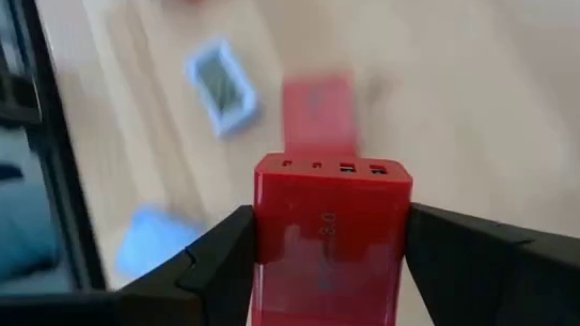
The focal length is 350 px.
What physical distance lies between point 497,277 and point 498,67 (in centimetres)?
19.8

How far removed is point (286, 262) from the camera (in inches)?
3.95

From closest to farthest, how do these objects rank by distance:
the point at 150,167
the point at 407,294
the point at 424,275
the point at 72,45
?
the point at 424,275
the point at 407,294
the point at 150,167
the point at 72,45

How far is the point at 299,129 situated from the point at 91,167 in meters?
0.181

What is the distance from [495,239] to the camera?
0.217 ft

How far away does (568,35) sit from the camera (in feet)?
0.686

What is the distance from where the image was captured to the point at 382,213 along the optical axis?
0.313 ft

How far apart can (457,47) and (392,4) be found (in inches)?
2.12

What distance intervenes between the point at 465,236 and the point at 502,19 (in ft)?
0.682

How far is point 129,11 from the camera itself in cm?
29.5

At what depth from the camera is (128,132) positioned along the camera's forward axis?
0.916 ft

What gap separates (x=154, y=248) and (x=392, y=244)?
0.595ft

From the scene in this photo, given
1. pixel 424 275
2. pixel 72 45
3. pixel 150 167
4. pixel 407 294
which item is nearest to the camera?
pixel 424 275

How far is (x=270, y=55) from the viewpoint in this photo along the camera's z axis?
0.258 metres

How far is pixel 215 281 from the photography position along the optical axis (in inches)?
2.60

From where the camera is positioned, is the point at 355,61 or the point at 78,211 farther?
the point at 78,211

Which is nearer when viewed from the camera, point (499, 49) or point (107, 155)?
point (499, 49)

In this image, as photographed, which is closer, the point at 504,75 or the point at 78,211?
the point at 504,75

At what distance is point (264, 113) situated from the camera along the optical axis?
252 millimetres

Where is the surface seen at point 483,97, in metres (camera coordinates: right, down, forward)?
(0.123, -0.041, 0.217)

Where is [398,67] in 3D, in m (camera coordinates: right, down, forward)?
(0.073, -0.064, 0.233)

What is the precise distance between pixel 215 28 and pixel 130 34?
7.7 cm

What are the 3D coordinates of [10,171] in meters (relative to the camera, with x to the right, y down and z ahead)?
(-0.235, 0.007, 0.296)
